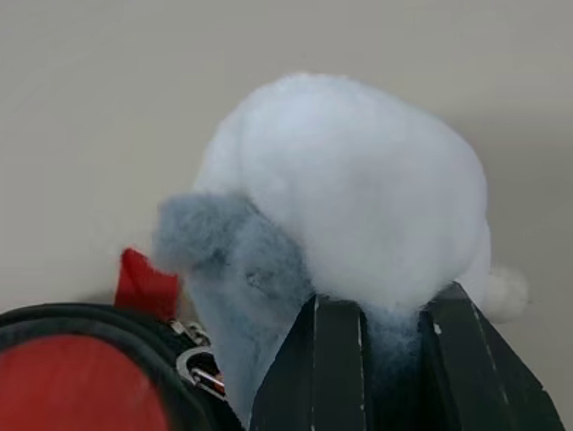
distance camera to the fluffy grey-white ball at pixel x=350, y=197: 8.0 cm.
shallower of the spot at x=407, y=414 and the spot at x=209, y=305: The spot at x=407, y=414.
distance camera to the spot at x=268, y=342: 8.7 cm.
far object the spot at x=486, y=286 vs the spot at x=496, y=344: The spot at x=486, y=286.
